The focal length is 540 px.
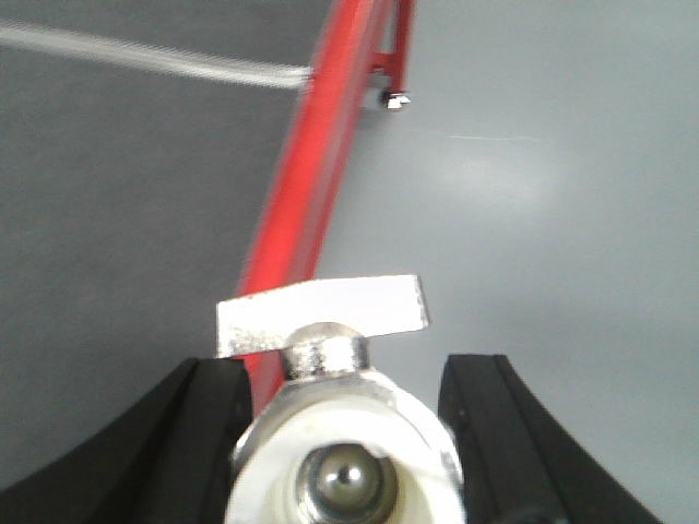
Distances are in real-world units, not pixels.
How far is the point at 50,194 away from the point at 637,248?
128.0 cm

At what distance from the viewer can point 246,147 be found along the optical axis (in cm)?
52.7

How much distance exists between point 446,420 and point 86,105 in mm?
571

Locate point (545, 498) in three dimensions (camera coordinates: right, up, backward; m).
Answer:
(0.029, -0.036, -0.075)

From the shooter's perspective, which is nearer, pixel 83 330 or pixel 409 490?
pixel 409 490

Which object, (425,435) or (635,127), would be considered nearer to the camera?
(425,435)

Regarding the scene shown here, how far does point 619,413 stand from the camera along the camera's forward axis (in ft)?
4.00

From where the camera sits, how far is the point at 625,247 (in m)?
1.32

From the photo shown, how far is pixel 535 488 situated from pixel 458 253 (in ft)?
4.23

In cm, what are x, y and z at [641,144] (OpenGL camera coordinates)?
(79.7, 24.3, -142.8)

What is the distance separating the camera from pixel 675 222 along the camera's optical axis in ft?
4.40

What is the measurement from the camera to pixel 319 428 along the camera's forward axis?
0.10 meters

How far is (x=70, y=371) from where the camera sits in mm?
419

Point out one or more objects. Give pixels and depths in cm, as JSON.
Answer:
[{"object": "red rail", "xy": [307, 186], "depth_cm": 49.8}, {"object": "flat lever", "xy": [322, 314], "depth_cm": 13.2}, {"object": "valve", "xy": [344, 442], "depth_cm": 10.2}]

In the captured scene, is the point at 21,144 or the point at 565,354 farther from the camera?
the point at 565,354

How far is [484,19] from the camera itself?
1592 millimetres

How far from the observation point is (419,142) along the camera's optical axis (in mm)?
1456

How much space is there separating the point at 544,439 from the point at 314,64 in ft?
1.80
